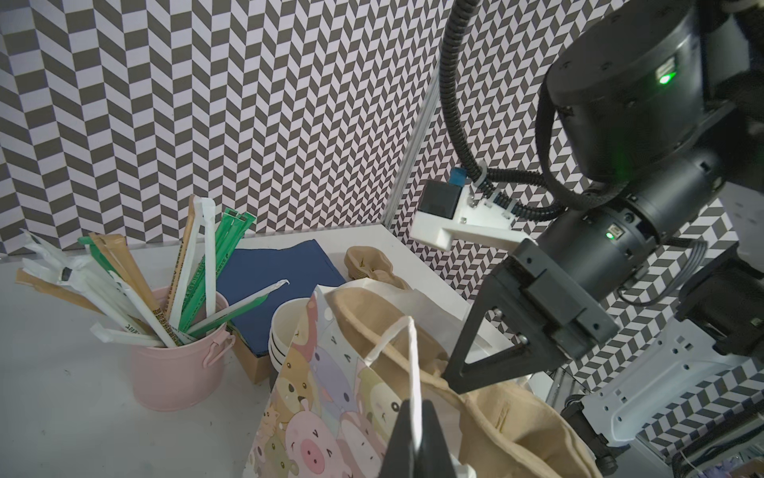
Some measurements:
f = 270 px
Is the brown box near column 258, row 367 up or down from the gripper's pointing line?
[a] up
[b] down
[b] down
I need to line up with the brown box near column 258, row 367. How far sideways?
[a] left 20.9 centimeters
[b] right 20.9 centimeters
[a] left 20.9 centimeters
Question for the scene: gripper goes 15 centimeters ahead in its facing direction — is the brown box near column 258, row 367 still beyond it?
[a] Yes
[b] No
[a] Yes
